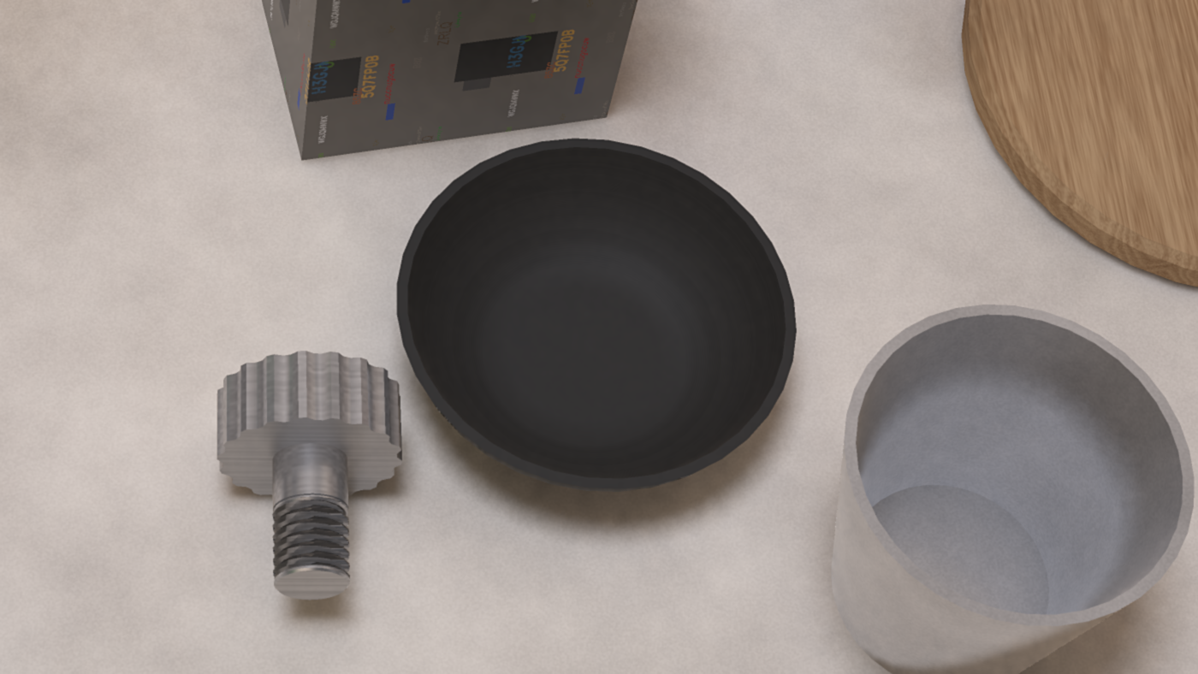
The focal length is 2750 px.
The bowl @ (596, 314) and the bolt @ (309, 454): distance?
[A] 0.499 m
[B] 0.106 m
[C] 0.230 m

B

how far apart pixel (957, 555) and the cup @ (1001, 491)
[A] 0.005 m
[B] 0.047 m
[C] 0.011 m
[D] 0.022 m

D

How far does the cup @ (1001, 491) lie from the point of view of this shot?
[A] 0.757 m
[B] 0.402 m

A

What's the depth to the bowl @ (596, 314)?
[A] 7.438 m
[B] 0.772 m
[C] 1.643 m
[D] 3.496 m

B

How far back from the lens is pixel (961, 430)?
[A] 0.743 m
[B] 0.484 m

A

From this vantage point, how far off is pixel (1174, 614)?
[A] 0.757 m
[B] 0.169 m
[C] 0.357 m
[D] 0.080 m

A

